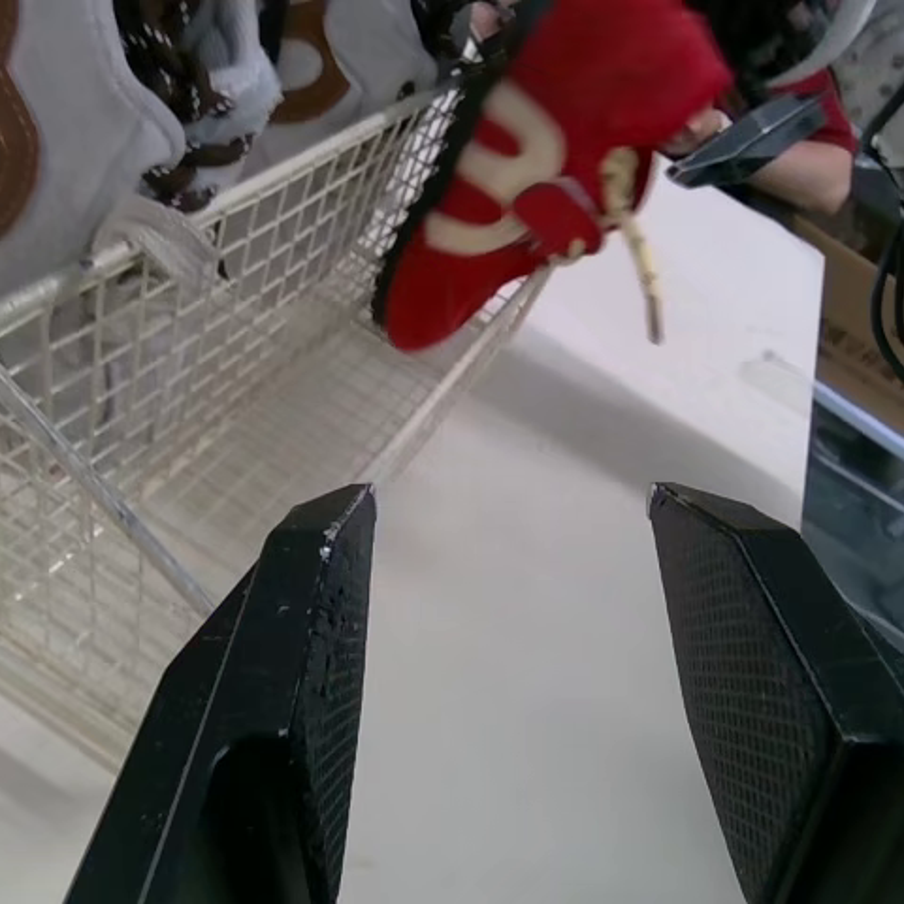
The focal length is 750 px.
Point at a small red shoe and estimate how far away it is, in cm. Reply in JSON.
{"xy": [601, 76], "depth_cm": 20.1}
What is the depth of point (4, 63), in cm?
12.9
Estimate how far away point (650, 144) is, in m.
0.209
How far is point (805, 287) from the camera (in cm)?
65.3
